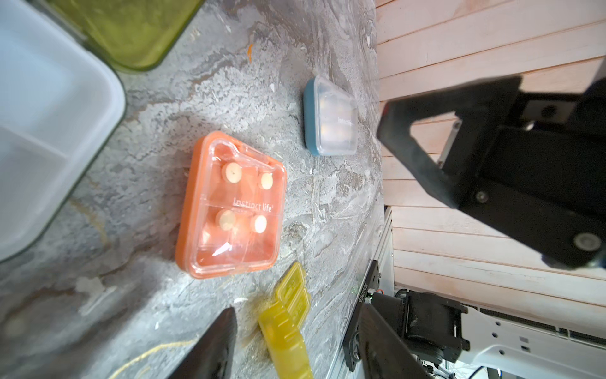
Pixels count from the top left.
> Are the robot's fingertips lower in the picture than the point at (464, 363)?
No.
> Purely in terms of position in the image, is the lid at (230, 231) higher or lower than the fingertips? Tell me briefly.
In the image, the lid at (230, 231) appears higher than the fingertips.
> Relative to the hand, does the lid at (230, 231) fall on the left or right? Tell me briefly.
The lid at (230, 231) is positioned to the gripper's left.
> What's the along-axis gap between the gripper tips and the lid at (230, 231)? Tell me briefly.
The approach-axis offset between the TCP and the lid at (230, 231) is 33 millimeters.
